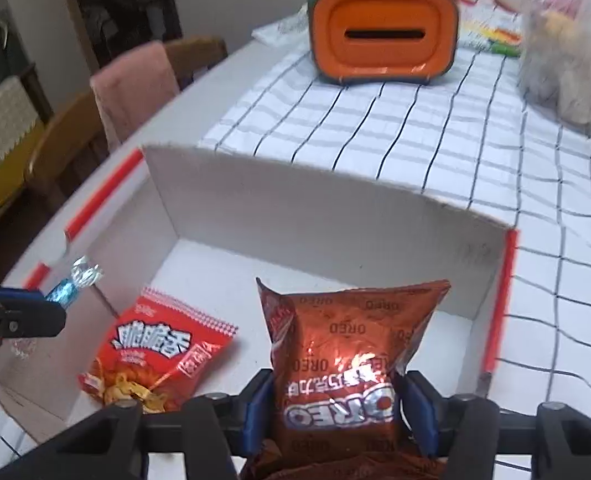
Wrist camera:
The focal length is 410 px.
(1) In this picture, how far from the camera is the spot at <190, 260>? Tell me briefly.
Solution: About 366 mm.
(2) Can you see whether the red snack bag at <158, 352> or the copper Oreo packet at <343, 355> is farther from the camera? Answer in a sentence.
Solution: That would be the red snack bag.
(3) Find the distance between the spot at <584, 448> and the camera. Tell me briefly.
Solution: 62 mm, roughly.
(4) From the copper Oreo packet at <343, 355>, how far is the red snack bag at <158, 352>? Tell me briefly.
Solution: Estimated: 192 mm.
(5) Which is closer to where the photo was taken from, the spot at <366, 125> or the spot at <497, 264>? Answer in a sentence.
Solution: The spot at <497, 264> is nearer.
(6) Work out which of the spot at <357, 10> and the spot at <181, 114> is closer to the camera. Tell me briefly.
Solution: the spot at <357, 10>
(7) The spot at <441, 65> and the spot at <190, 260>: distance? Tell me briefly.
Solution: About 401 mm.
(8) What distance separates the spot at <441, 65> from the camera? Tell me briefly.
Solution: Depth: 492 mm.
